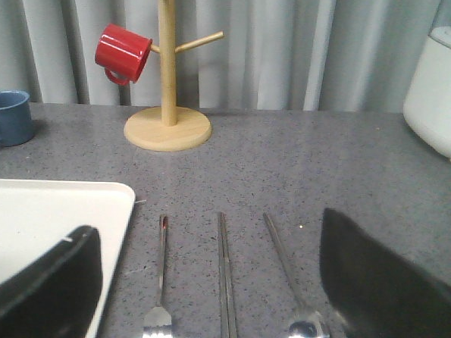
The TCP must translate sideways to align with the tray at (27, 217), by 214 millimeters left.
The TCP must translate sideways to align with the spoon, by 78 millimeters right.
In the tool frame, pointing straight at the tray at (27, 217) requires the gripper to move down.
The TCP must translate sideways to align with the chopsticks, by 15 millimeters right.
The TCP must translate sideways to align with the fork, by 49 millimeters left.
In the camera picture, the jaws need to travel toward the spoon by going down.
